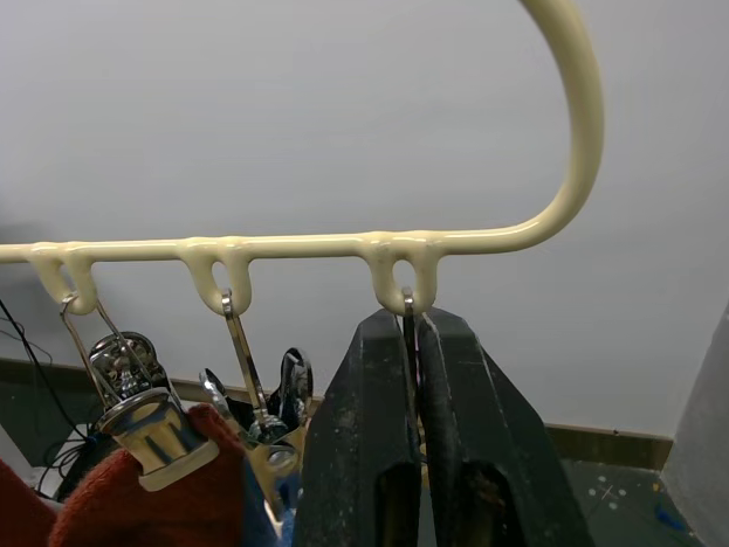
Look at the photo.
> Give me the depth of the point at <571, 35>. (Unit: inches) Return JSON.
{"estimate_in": 2.6}
> the point at <380, 419> or the point at <369, 258> nearer to camera
Return JSON.
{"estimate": "point at <380, 419>"}
> Guess how far the point at <327, 468> is from the lens. (Unit: inches) Return JSON.
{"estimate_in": 2.4}
> Guess how far the point at <528, 414> is from the lens. (Unit: inches) Return JSON.
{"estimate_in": 2.6}
> Give me the range from the camera to the point at <403, 297>. (Unit: inches) Return JSON.
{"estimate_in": 3.8}
> Find the distance between the point at <465, 243> and the camera. (Unit: inches) Return JSON.
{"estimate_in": 3.8}
> What's the spatial distance between the point at <571, 35> and the point at <403, 297>? (Unit: inches) Return JSON.
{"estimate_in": 2.2}
